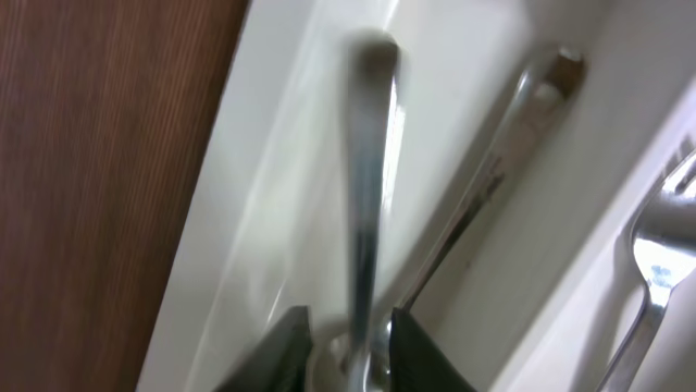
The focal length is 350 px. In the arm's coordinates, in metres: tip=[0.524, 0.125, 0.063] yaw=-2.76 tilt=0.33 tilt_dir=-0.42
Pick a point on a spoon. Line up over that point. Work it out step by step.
Spoon: pixel (663, 232)
Spot straight below the gripper: (379, 247)
Offset right in the image: about 0.107 m
Offset up in the image: about 0.014 m
Image right, in the arm's axes = (cos(yaw), sin(yaw)) = (cos(-2.76), sin(-2.76)) = (-0.928, -0.372)
Image up, in the arm's axes = (-sin(yaw), cos(yaw)) = (0.372, -0.928)
Move = offset right * image right + offset up * image up = 0.107 * (-0.928, -0.372) + 0.014 * (0.372, -0.928) = (-0.094, -0.053) m
New position = tip + move = (0.524, 0.125) + (-0.094, -0.053) = (0.430, 0.072) m
Length of the move = sqrt((-0.094)^2 + (-0.053)^2) = 0.108 m
Lined up already (within 0.02 m)? 0.108 >= 0.02, so no
